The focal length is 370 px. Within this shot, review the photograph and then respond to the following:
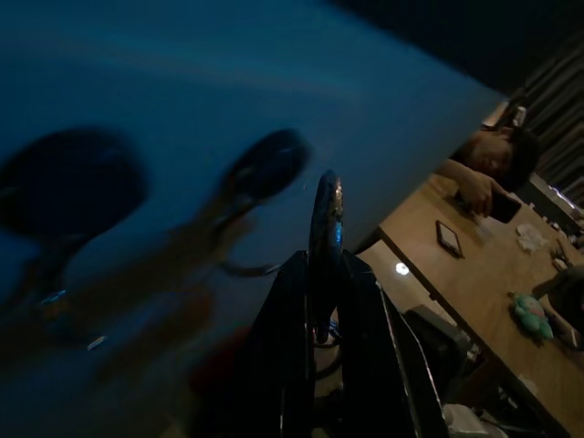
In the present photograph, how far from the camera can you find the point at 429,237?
2.706 ft

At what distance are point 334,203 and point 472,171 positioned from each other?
42.58 inches

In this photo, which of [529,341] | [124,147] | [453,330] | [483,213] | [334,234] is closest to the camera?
[124,147]

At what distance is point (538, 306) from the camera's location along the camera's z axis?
0.808 meters

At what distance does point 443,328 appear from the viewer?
0.808ft

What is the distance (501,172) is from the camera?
3.553ft

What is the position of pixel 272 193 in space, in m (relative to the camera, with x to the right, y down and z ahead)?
(-0.006, -0.007, 0.109)

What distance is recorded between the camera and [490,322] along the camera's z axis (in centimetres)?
72.0

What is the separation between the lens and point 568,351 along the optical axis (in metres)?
0.799

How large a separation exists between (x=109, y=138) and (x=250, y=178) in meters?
0.039

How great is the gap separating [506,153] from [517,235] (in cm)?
28.8

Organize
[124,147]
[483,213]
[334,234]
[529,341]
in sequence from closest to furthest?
1. [124,147]
2. [334,234]
3. [529,341]
4. [483,213]

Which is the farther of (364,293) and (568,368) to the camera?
(568,368)

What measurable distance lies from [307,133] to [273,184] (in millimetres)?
17

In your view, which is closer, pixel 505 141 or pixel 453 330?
pixel 453 330

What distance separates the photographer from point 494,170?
3.574 feet

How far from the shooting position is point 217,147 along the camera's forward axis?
0.274ft

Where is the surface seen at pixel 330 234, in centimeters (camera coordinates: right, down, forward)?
(0.9, 0.5, 9.3)

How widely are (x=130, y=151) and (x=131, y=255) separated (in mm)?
31

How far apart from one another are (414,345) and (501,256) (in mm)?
1050

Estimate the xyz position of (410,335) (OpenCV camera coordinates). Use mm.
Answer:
(24, 24, 76)

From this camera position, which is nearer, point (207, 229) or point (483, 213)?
point (207, 229)

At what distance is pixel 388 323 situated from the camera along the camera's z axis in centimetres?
7.7
